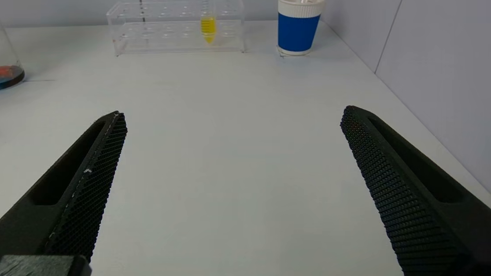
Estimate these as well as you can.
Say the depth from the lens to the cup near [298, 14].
45.1 cm.
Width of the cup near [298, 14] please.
6.4 cm.
